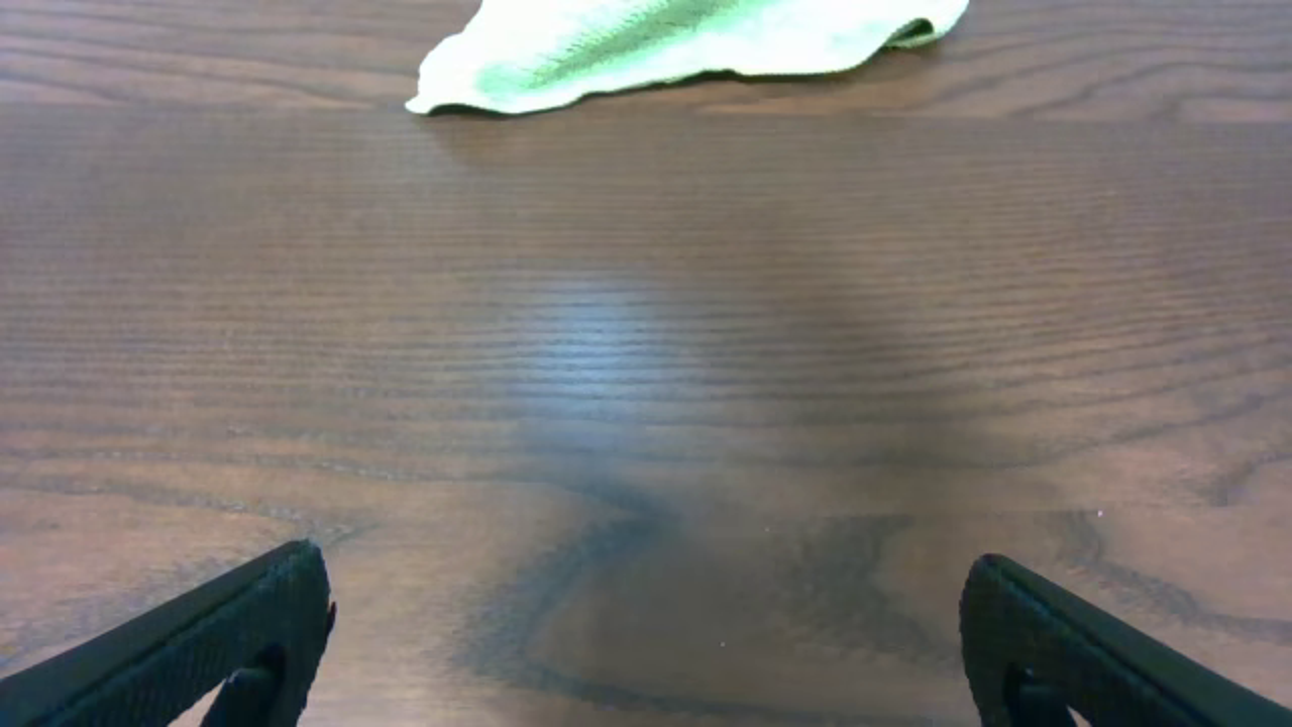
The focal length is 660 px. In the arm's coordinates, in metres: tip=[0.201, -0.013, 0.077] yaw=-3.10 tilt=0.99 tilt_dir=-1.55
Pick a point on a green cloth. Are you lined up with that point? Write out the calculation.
Green cloth: pixel (546, 51)
Where the gripper would land if lowered vertically: (630, 677)
Error right in the image ≈ -0.037 m
Error up in the image ≈ 0.223 m
Image right, in the arm's axes = (cos(yaw), sin(yaw)) = (cos(-3.10), sin(-3.10)) = (-0.999, -0.042)
Image up, in the arm's axes = (-sin(yaw), cos(yaw)) = (0.042, -0.999)
Move = error right × image right + error up × image up = -0.037 × (-0.999, -0.042) + 0.223 × (0.042, -0.999) = (0.046, -0.221) m
Target = tip + move = (0.201, -0.013) + (0.046, -0.221) = (0.247, -0.234) m
Distance to move = √(0.046² + (-0.221)²) = 0.226 m
Lined up (within 0.02 m)? 0.226 ≥ 0.02, so no
